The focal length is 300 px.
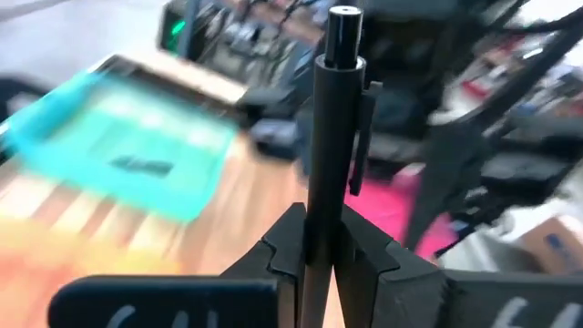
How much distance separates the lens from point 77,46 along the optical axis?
187.1 centimetres

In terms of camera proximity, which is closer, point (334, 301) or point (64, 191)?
point (64, 191)

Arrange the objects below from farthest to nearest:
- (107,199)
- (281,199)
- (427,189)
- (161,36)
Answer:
1. (161,36)
2. (281,199)
3. (107,199)
4. (427,189)

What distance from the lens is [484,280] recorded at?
0.119ft

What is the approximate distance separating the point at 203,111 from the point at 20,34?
190.8cm

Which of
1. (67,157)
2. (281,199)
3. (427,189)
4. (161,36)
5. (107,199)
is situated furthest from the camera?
(161,36)

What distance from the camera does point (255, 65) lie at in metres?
2.817

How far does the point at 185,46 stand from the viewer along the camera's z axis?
1.714m

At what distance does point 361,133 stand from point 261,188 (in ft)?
1.588

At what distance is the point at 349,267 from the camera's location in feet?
0.265

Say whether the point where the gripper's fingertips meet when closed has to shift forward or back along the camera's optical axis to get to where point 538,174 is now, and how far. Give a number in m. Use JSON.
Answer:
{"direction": "forward", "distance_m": 0.064}

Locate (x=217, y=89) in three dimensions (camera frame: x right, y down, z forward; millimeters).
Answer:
(-188, -190, 726)

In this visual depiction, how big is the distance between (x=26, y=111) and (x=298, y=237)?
18.12 inches

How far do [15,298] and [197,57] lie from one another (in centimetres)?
234.5

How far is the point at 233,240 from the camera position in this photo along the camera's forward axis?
0.443m

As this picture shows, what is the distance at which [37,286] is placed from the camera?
0.301m

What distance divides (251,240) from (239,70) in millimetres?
2397

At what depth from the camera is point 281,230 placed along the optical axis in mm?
80

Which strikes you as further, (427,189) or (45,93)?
(45,93)

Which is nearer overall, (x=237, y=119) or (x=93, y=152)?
(x=93, y=152)

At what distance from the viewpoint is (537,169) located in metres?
0.175

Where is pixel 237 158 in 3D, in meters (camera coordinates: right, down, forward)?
(-0.110, -0.017, 0.579)

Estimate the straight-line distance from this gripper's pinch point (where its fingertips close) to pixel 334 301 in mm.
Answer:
384

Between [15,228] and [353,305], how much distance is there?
41.4 cm

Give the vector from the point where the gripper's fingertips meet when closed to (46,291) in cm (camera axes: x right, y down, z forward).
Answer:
(-26.6, 10.9, 19.2)

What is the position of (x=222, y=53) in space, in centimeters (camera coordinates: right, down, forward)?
(-65.5, -104.9, 271.9)

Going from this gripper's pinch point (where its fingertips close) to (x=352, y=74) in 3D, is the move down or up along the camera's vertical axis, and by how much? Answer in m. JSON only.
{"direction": "up", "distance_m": 0.039}
